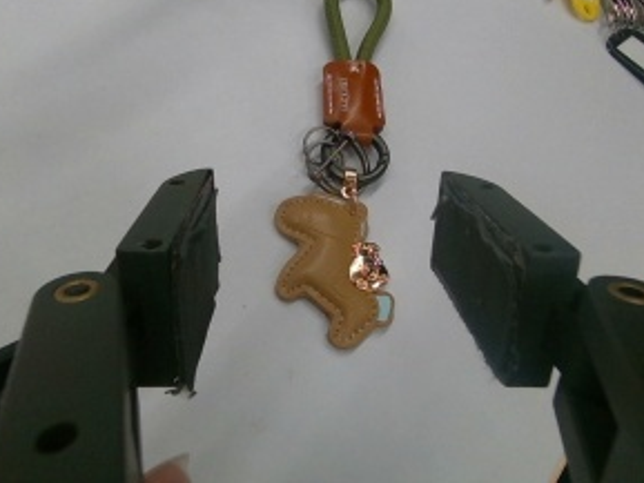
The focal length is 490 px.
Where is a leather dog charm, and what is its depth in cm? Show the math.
Position in the image: (333, 274)
Edges: (310, 196), (348, 349)
Size in the image = √((348 - 310)² + (349 - 196)²) = 158 px
Physical size ≈ 5.7 cm
Depth = focal length · physical size / size in the image = 490 · 5.7 / 158 = 17.7 cm
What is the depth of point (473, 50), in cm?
24.6
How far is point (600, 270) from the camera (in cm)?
20.3
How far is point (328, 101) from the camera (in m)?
0.202
